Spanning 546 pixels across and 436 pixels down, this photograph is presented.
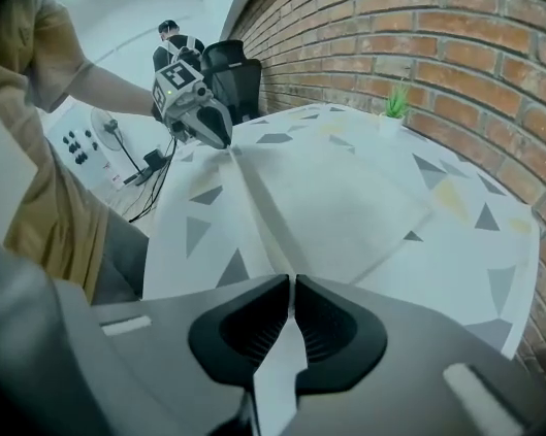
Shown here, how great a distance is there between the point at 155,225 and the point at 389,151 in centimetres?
46.5

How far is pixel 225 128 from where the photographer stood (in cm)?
27.3

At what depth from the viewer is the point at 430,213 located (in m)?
0.139

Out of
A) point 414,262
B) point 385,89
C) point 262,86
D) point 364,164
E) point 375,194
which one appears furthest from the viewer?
point 262,86

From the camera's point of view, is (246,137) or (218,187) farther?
(246,137)

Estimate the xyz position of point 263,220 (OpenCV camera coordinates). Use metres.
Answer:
(-0.012, 0.003, 0.202)

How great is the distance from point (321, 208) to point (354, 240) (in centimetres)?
5.9

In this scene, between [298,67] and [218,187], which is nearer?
[218,187]

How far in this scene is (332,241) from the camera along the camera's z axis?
0.160m

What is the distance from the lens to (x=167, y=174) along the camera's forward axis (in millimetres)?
372

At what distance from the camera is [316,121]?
1.286 ft

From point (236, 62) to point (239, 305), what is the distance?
3.851ft

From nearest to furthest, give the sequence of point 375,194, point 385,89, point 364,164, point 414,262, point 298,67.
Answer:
point 414,262 < point 375,194 < point 364,164 < point 385,89 < point 298,67

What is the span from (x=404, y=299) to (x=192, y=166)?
1.496 feet

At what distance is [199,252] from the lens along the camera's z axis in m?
0.194

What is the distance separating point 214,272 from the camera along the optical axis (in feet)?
0.560

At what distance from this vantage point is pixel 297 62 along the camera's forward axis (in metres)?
0.496

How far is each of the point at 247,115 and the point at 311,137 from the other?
3.019ft

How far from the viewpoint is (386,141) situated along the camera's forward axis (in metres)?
0.257

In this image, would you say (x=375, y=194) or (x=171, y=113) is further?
(x=171, y=113)

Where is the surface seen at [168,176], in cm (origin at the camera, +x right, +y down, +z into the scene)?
(-27.2, -10.0, 36.2)

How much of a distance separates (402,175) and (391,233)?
12.0 cm

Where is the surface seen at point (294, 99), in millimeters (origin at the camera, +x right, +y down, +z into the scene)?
(100, -638, 690)
